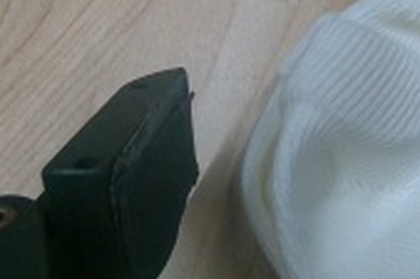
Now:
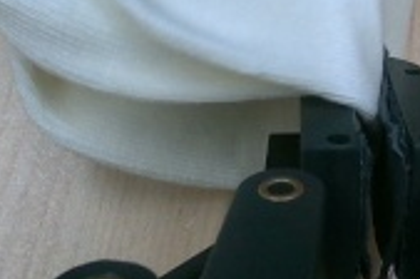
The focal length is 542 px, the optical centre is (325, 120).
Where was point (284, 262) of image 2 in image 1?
on the gripper
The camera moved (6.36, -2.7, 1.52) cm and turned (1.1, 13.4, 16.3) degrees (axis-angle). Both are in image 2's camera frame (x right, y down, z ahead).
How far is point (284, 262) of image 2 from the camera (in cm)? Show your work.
In image 1: it moves with the camera, so can't triangulate
Depth ≈ 5.0 cm
